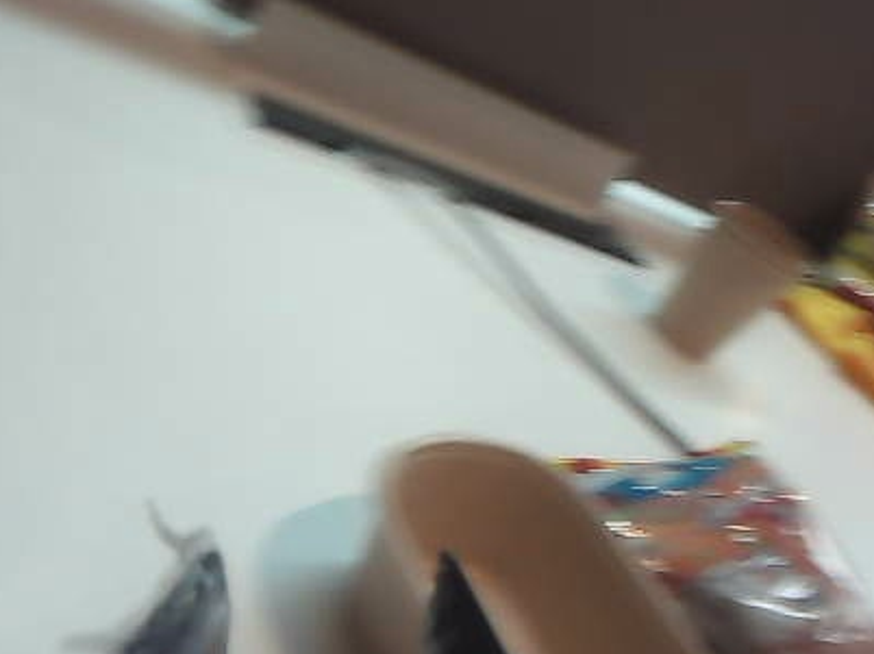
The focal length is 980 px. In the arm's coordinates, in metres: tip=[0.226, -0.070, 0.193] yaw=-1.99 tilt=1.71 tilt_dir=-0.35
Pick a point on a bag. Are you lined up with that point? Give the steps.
Bag: at (751, 539)
Spot straight below the gripper: below the image
Gap right in the image ~ 0.200 m
Gap up in the image ~ 0.228 m
Image right, in the arm's axes = (cos(yaw), sin(yaw)) = (cos(-1.99), sin(-1.99)) = (-0.407, -0.913)
Image up, in the arm's axes = (-sin(yaw), cos(yaw)) = (0.913, -0.407)
Move = gap right * image right + gap up * image up = 0.200 * (-0.407, -0.913) + 0.228 * (0.913, -0.407) = (0.127, -0.275) m
New position = tip + move = (0.226, -0.070) + (0.127, -0.275) = (0.353, -0.345) m
Length of the move = sqrt(0.127**2 + (-0.275)**2) = 0.303 m
Lined up (within 0.02 m)? 0.303 >= 0.02, so no
